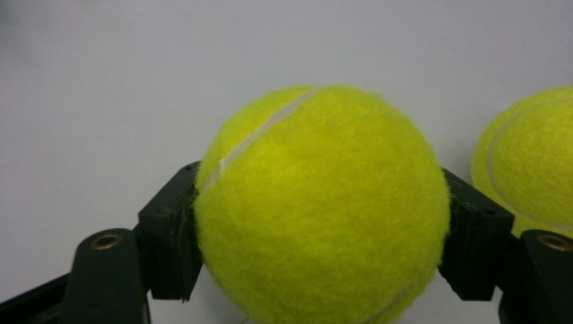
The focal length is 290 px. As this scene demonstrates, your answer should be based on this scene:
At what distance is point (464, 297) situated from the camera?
7.3 cm

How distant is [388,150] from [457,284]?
0.041 meters

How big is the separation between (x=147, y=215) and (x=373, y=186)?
0.050 meters

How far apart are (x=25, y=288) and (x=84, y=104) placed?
0.328 ft

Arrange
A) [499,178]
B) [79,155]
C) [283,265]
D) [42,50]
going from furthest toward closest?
1. [42,50]
2. [79,155]
3. [499,178]
4. [283,265]

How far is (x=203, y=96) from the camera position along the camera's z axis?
17.6 centimetres

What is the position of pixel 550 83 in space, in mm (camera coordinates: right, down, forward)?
(168, -50, 185)

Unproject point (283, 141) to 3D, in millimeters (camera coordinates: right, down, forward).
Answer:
(-1, -4, 64)

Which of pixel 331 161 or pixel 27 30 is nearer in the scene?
pixel 331 161

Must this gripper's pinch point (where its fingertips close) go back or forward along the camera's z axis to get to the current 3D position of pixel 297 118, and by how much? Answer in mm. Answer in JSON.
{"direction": "back", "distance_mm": 46}

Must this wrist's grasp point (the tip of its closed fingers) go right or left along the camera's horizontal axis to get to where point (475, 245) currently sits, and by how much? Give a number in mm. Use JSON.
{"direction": "right", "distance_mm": 36}

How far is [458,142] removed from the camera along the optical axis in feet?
0.533

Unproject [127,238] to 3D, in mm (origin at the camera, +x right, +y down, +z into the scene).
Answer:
(-35, 17, 64)

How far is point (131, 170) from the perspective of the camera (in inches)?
5.98

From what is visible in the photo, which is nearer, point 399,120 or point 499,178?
point 399,120

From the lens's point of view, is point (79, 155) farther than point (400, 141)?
Yes

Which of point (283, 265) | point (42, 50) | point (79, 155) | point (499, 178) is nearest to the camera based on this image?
point (283, 265)

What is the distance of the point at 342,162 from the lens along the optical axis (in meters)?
0.062

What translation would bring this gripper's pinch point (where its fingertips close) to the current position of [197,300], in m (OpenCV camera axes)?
(-0.046, 0.052, 0.011)

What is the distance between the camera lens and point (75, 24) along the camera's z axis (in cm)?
20.6

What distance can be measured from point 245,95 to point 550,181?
14.6 cm

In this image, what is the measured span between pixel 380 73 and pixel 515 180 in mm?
104

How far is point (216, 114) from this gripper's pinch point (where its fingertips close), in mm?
83

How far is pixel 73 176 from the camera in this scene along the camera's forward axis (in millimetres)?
150

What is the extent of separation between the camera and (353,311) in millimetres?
61

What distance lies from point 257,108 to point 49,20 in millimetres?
226

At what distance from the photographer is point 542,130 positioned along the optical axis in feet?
0.330
